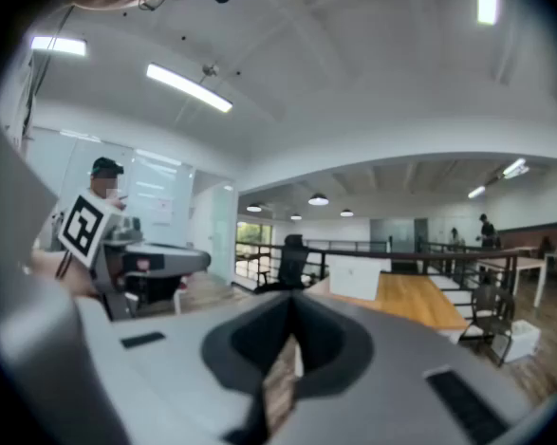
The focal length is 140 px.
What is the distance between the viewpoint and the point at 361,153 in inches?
64.25

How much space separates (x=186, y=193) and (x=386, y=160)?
328.3cm

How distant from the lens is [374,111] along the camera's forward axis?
1.533m

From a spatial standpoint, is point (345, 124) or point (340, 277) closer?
point (340, 277)

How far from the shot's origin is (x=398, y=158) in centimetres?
134.8

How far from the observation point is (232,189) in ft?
10.595

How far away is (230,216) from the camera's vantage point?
3.146 metres

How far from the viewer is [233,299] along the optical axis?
7.746 ft

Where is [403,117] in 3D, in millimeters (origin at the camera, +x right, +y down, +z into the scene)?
(1684, -1460, 1245)

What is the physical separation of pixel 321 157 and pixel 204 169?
7.613 feet

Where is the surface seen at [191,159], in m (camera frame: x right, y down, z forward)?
(-1.767, -1.244, 2.513)

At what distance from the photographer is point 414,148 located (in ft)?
3.838

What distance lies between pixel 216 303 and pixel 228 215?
1835 millimetres

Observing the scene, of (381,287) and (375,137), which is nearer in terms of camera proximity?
(381,287)

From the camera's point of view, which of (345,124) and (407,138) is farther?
(345,124)

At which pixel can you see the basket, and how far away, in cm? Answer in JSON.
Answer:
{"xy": [354, 279], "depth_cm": 83.1}

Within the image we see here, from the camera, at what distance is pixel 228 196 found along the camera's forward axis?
3.291 m

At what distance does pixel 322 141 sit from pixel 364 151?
29.48 inches
